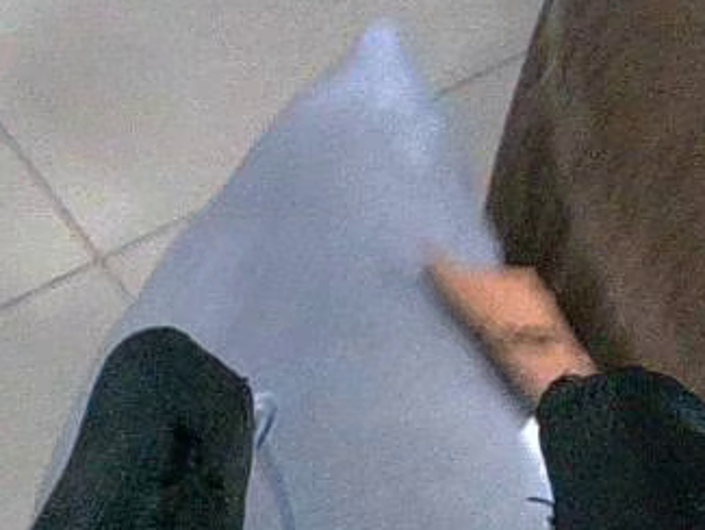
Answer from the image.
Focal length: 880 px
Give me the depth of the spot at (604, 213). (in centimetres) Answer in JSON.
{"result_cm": 23.1}
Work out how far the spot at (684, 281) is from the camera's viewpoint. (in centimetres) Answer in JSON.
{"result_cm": 20.5}
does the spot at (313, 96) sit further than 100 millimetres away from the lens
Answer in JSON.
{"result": true}
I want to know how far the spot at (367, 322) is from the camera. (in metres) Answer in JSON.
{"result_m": 0.223}
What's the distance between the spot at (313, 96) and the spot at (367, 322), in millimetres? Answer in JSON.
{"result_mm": 96}
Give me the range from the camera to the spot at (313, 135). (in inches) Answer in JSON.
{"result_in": 10.8}
